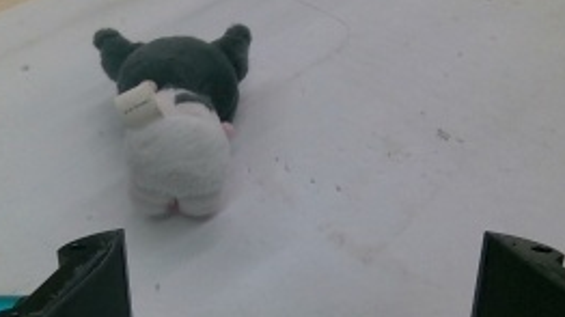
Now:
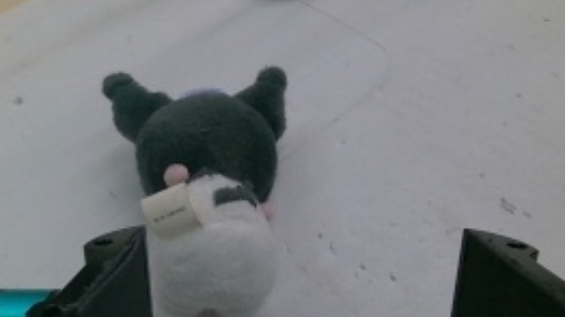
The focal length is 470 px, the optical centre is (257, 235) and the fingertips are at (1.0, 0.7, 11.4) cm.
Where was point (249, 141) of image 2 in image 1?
[210, 68]
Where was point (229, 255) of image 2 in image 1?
[184, 139]
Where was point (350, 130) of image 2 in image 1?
[310, 82]
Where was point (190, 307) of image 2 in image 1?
[154, 192]
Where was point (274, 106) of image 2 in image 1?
[238, 51]
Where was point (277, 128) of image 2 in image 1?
[239, 68]
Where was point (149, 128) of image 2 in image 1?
[128, 60]
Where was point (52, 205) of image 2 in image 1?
[48, 142]
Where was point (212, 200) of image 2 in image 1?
[174, 101]
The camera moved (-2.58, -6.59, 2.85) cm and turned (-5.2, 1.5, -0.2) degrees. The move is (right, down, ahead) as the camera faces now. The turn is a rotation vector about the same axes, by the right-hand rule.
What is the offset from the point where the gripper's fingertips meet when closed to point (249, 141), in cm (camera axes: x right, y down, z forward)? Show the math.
Match in image 1: (210, 68)
Lens distortion: small
With the camera's turn undone = (210, 68) rotated by (5.2, -1.5, 0.2) degrees = (196, 17)
Parallax in y = 17 - 141 = -124 px
Pixels from centre = 17 - 235 = -218 px
Depth = (focal length · move down - pixels from centre · move ahead) / parallax = (470 · (-6.59) - (-218) · 2.85) / (-124) = (-3097.3 - (-621.3)) / (-124) = -2476 / (-124) = 20.0 cm
Right of the camera = (x - centre x) · depth / focal length = (249 - 257) · 20.0 / 470 = -0.3 cm
Down from the camera = (y - centre y) · depth / focal length = (141 - 235) · 20.0 / 470 = -4.0 cm
From the fingertips = (right, down, depth) - fingertips = (-0.3, -4.0, 20.0) - (1.0, 0.7, 11.4) = (-1.3, -4.7, 8.6) cm
Would the fingertips close on that exact spot? no
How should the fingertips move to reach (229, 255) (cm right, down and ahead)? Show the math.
Match in image 1: (184, 139)
Lens distortion: small
With the camera's turn undone = (184, 139) rotated by (5.2, -1.5, 0.2) degrees = (170, 93)
Parallax in y = 93 - 255 = -162 px
Pixels from centre = 93 - 235 = -142 px
Depth = (focal length · move down - pixels from centre · move ahead) / parallax = (470 · (-6.59) - (-142) · 2.85) / (-162) = (-3097.3 - (-404.7)) / (-162) = -2692.6 / (-162) = 16.6 cm
Right of the camera = (x - centre x) · depth / focal length = (229 - 257) · 16.6 / 470 = -1.0 cm
Down from the camera = (y - centre y) · depth / focal length = (255 - 235) · 16.6 / 470 = 0.7 cm
From the fingertips = (right, down, depth) - fingertips = (-1.0, 0.7, 16.6) - (1.0, 0.7, 11.4) = (-2.0, 0.0, 5.2) cm
Would the fingertips close on that exact spot? no
